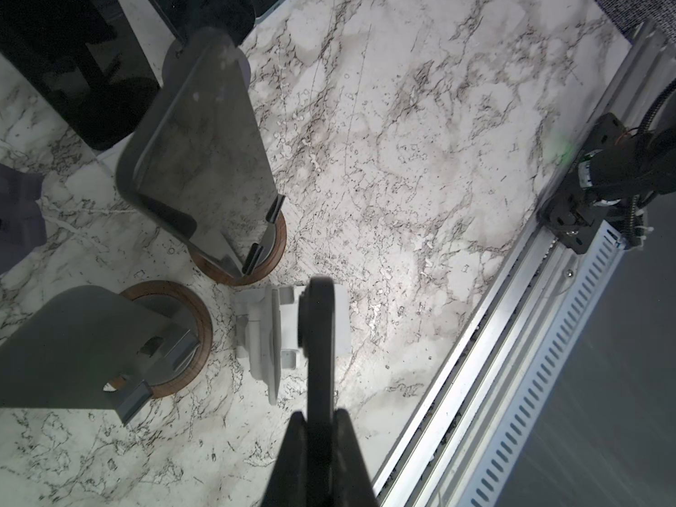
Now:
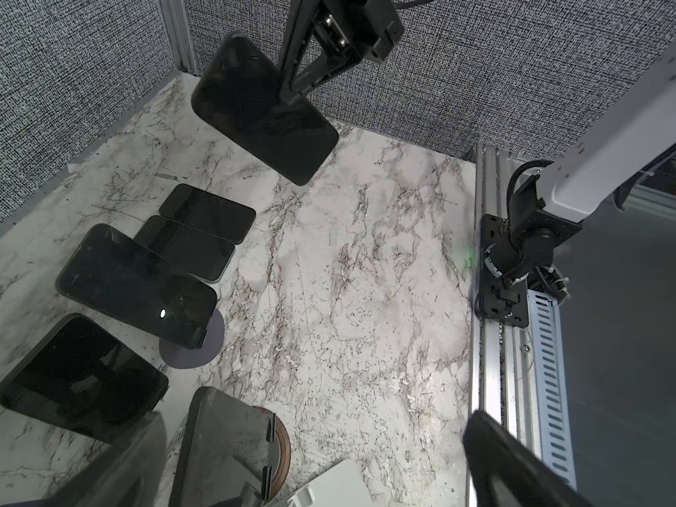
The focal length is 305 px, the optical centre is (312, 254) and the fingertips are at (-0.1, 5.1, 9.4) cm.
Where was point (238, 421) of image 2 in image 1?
[252, 146]
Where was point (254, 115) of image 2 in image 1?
out of view
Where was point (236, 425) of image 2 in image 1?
[246, 152]
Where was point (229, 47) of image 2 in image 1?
out of view
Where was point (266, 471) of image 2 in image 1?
[255, 249]
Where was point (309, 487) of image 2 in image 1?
[295, 286]
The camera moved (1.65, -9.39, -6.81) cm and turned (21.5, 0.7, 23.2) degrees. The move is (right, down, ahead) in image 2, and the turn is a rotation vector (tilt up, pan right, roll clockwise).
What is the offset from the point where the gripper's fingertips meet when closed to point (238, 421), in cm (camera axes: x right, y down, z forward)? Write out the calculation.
In image 1: (252, 146)
Lens distortion: small, but non-square pixels can throw off triangulation
Estimated depth ≈ 24.0 cm
Right of the camera ≈ -5.9 cm
Down from the camera ≈ 12.3 cm
Offset = (right, down, depth) - fingertips = (-5.9, 12.3, 24.0) - (-0.1, 5.1, 9.4) = (-5.8, 7.2, 14.6) cm
Between the fingers? no
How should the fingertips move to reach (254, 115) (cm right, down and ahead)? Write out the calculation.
In image 1: out of view, so can't triangulate
Estimated depth ≈ 27.8 cm
Right of the camera ≈ -5.3 cm
Down from the camera ≈ -11.9 cm
Offset = (right, down, depth) - fingertips = (-5.3, -11.9, 27.8) - (-0.1, 5.1, 9.4) = (-5.2, -17.0, 18.4) cm
Between the fingers? no
